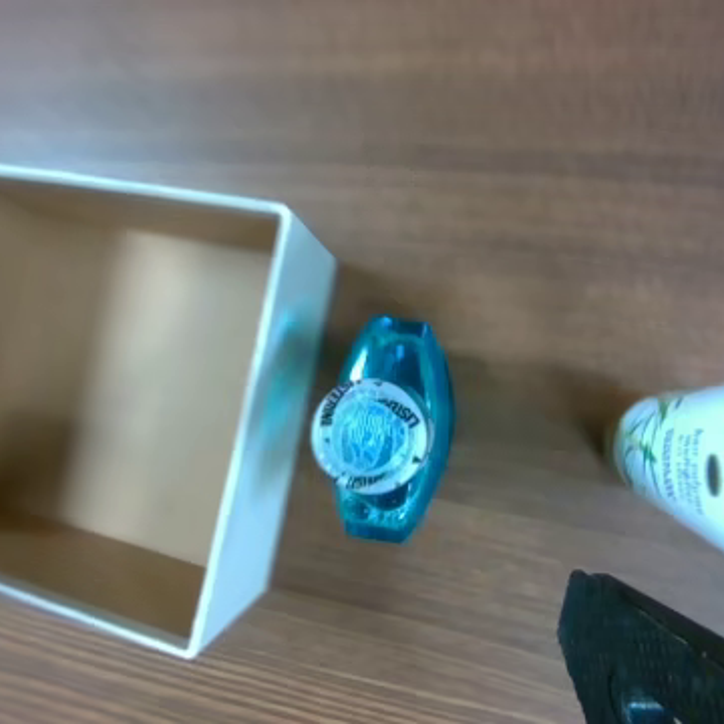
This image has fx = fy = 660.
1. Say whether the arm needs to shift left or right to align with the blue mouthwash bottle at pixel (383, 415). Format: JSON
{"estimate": "right"}
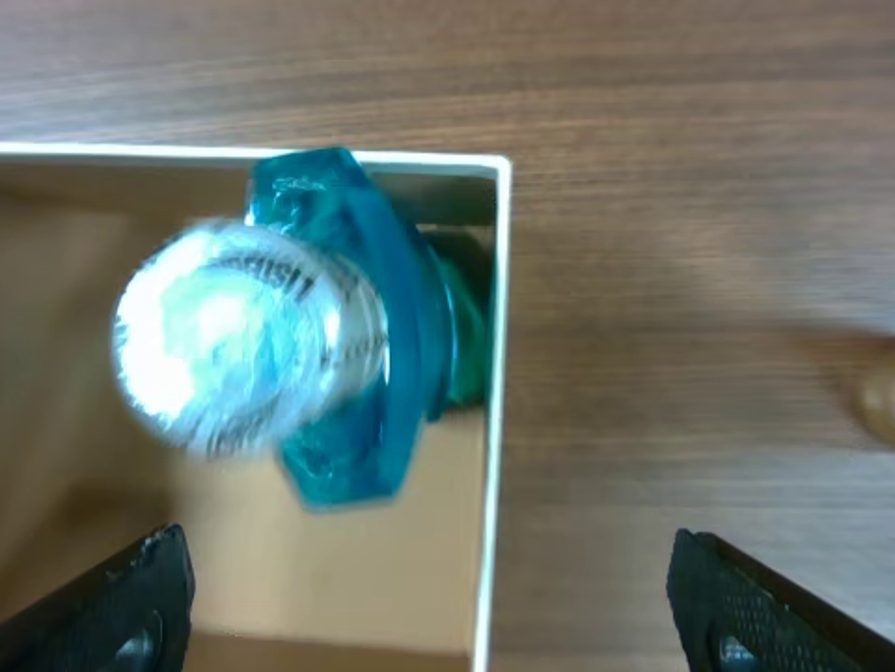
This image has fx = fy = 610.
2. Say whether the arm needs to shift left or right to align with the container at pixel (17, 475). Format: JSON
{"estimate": "left"}
